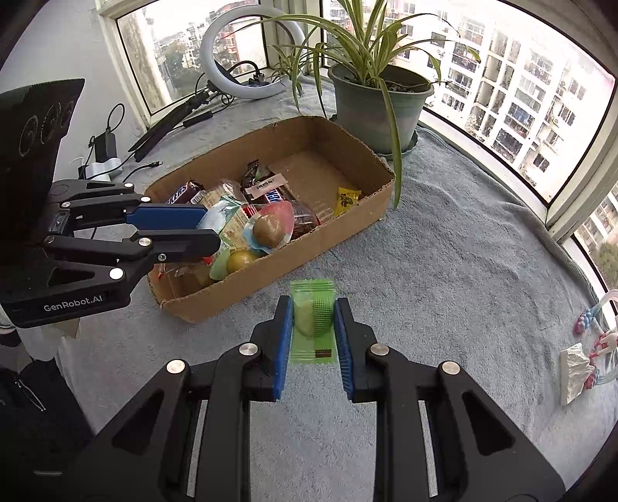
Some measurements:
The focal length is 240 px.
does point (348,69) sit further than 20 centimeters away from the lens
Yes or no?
yes

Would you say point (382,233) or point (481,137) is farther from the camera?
Point (481,137) is the farther one.

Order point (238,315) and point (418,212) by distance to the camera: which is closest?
point (238,315)

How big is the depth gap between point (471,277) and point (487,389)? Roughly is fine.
Around 7 centimeters deeper.

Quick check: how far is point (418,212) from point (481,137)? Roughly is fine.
About 23 centimeters, straight-line.

